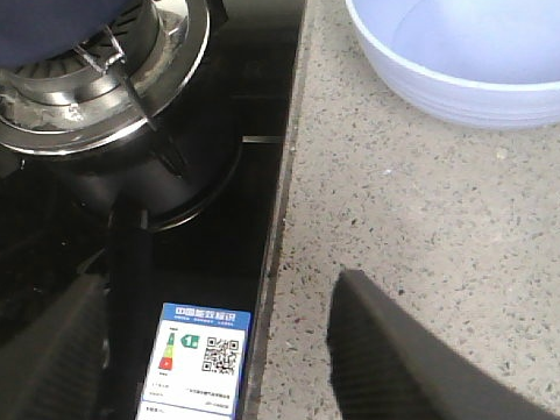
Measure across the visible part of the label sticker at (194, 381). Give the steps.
Real span ~ 4.5 cm
Edge pixels: (147, 374), (238, 389)
Span in pixels = sqrt((238 - 147)**2 + (389 - 374)**2) = 92 px
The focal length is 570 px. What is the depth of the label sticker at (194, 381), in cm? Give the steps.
Depth = focal length * real span / span in pixels = 570 * 4.5 / 92 = 27.9 cm
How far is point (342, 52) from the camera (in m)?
0.356
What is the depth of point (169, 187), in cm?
33.0
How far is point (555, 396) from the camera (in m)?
0.232
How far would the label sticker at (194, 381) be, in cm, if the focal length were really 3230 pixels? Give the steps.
Depth = focal length * real span / span in pixels = 3230 * 4.5 / 92 = 158.0 cm
